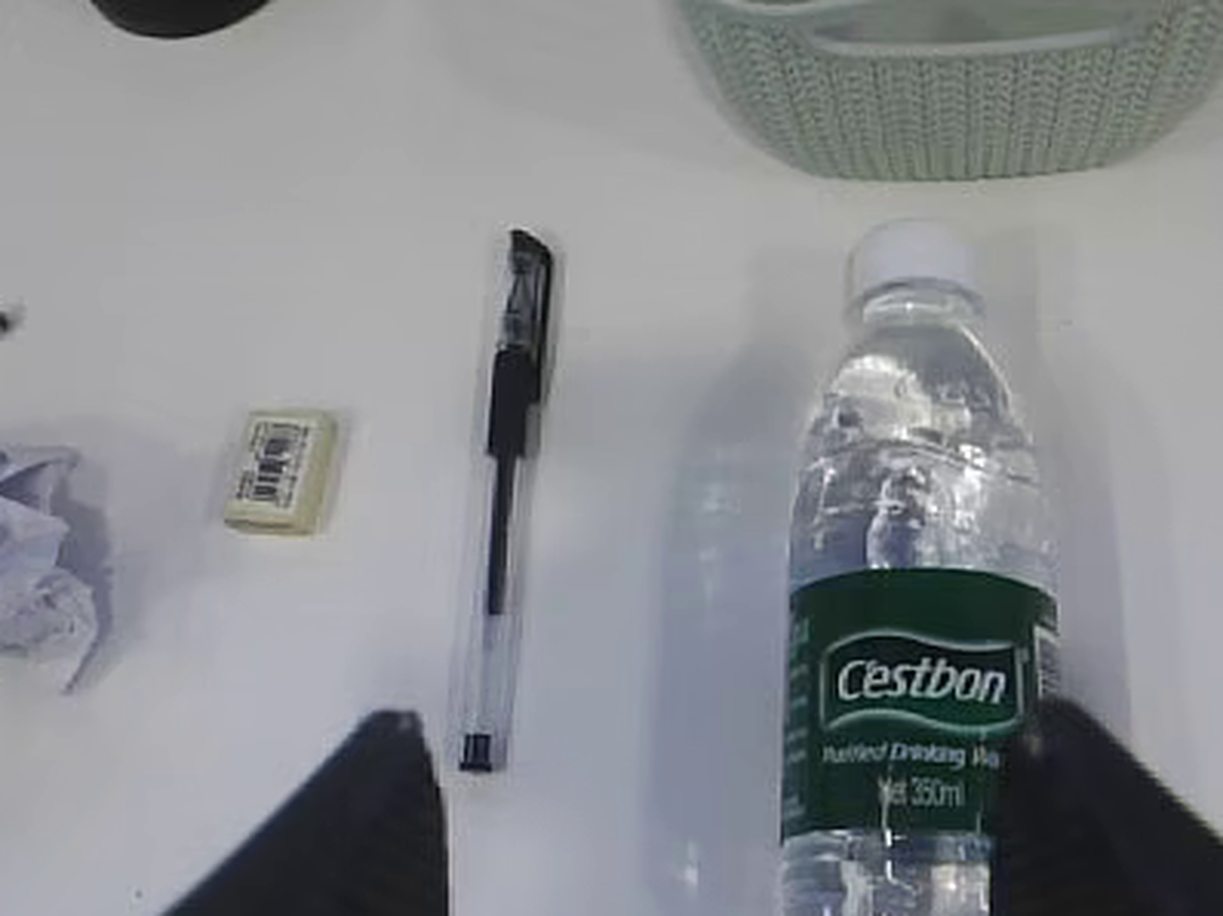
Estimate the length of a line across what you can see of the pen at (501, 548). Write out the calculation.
True span ≈ 14.6 cm
Edge pixels: (479, 768), (532, 239)
Span in the image = √((532 − 479)² + (768 − 239)²) = 532 px
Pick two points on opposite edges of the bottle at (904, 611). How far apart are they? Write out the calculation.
True span ≈ 5.7 cm
Edge pixels: (791, 608), (1056, 616)
Span in the image = √((1056 − 791)² + (616 − 608)²) = 265 px
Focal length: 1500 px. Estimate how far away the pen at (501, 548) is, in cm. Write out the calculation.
Depth = focal length × true span / span in the image = 1500 × 14.6 / 532 = 41.2 cm
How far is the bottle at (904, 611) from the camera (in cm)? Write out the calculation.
Depth = focal length × true span / span in the image = 1500 × 5.7 / 265 = 32.3 cm
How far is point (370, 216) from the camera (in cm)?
44.3
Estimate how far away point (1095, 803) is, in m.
0.098
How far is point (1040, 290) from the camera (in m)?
0.402
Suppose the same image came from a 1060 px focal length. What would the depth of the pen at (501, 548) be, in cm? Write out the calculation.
Depth = focal length × true span / span in the image = 1060 × 14.6 / 532 = 29.1 cm
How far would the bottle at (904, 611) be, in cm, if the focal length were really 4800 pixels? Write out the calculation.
Depth = focal length × true span / span in the image = 4800 × 5.7 / 265 = 103.2 cm
